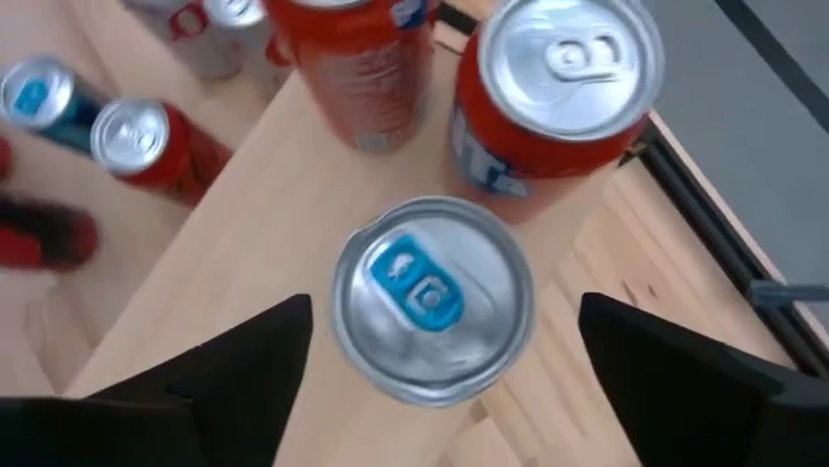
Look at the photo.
### Moving a pointer leftward across the image, is the silver-and-blue can at (53, 103) reached after the silver can at (257, 43)?
yes

### Suppose a light puff of air blows the silver can at (257, 43) slightly toward the camera's right. Do the silver can at (257, 43) and the silver-and-blue can at (53, 103) end up closer together or further apart?
further apart

### Which half of the photo should I crop off to remove the red can at (153, 149), right or left?
left

